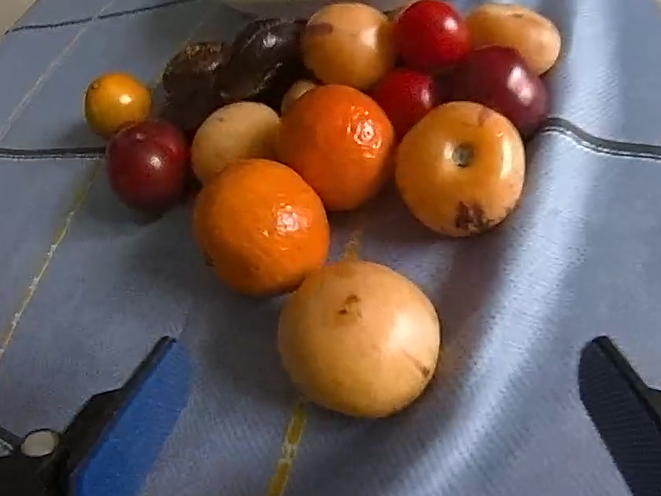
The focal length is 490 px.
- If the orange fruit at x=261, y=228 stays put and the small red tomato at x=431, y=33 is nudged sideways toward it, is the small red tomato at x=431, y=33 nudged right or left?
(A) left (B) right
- A
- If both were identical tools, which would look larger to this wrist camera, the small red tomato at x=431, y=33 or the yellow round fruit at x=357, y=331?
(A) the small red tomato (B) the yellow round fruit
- B
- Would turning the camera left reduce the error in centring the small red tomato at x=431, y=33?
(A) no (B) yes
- A
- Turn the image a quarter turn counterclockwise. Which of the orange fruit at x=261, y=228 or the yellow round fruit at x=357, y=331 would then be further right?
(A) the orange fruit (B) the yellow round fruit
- B
